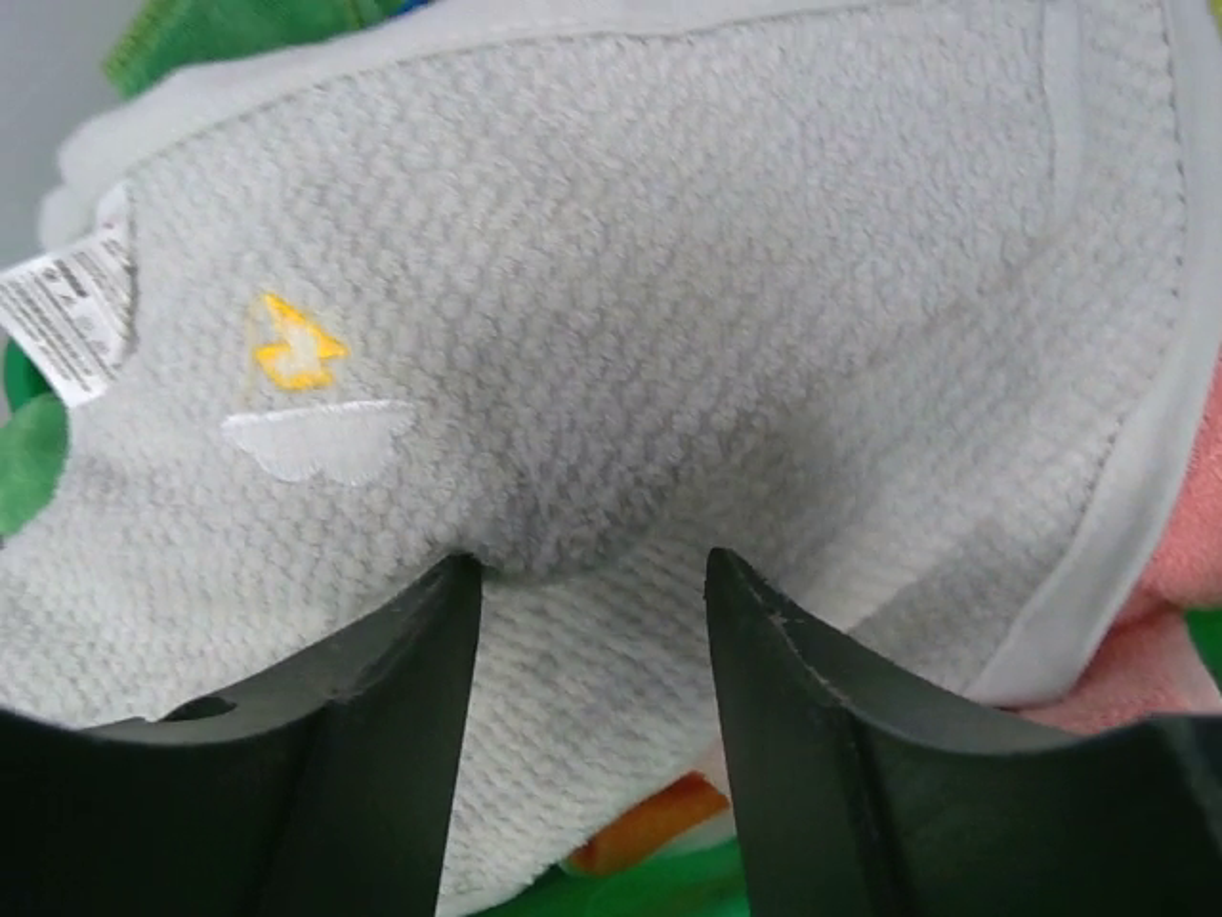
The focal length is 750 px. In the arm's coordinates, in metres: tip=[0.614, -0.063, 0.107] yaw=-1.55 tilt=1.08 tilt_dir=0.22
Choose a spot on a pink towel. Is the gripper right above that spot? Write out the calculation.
Pink towel: pixel (1144, 652)
Where the gripper would land: (592, 566)
Gap right in the image ≈ 0.104 m
Gap up in the image ≈ -0.017 m
Image right, in the arm's axes = (cos(yaw), sin(yaw)) = (cos(-1.55), sin(-1.55)) = (0.021, -1.000)
Image up, in the arm's axes = (-sin(yaw), cos(yaw)) = (1.000, 0.021)
Move = gap right · image right + gap up · image up = 0.104 · (0.021, -1.000) + (-0.017) · (1.000, 0.021) = (-0.015, -0.104) m
Target = tip + move = (0.614, -0.063) + (-0.015, -0.104) = (0.599, -0.167) m
Distance to move = √((-0.015)² + (-0.104)²) = 0.105 m
Lined up (within 0.02 m)? 0.105 ≥ 0.02, so no
